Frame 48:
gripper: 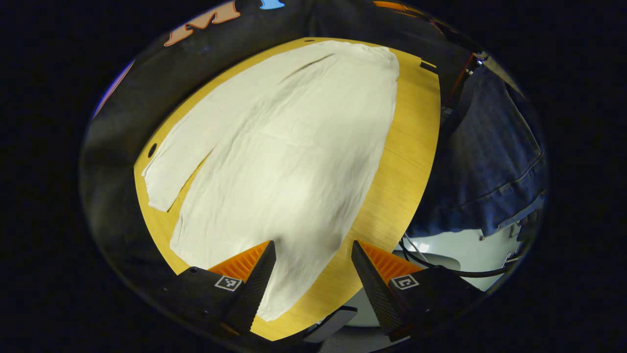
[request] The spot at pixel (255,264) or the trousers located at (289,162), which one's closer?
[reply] the spot at pixel (255,264)
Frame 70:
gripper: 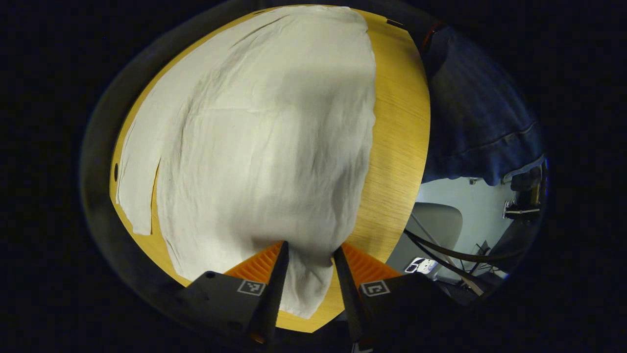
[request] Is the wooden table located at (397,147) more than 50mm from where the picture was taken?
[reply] yes
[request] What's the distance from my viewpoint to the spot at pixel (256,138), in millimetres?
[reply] 127mm
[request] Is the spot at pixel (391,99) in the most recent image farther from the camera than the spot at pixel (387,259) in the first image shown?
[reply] yes
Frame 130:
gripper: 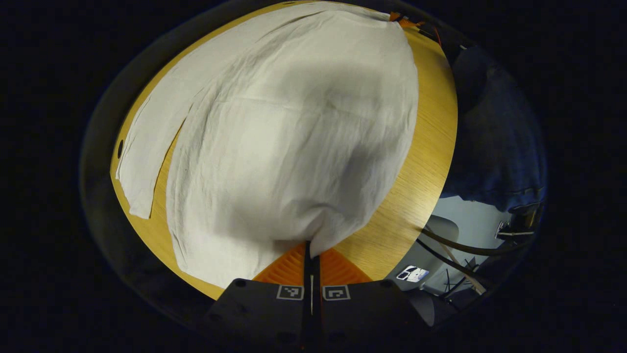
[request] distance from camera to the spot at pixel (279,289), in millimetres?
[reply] 61mm
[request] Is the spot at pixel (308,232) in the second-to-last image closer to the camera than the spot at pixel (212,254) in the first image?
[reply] yes
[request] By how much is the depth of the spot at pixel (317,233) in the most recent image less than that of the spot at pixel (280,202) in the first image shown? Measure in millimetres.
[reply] 42mm
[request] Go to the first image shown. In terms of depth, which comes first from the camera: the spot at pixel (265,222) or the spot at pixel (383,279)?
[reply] the spot at pixel (383,279)
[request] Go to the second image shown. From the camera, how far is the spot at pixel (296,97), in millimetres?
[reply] 125mm
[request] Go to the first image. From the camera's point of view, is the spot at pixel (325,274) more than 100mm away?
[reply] yes
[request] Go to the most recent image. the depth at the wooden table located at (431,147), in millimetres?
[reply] 125mm
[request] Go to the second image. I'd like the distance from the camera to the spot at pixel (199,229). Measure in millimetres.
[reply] 127mm
